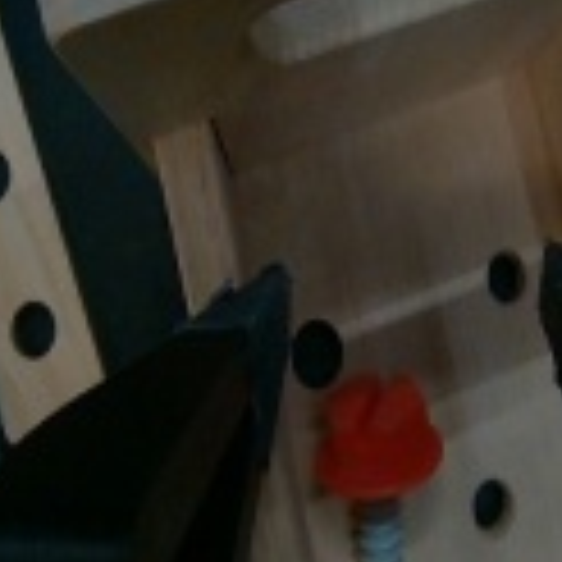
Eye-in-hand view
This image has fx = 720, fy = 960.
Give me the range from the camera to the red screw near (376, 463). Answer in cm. 16.9
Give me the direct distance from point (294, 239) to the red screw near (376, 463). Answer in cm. 5.5
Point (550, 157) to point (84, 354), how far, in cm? 13.6
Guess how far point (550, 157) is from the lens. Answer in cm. 19.8
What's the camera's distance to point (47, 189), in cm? 20.9
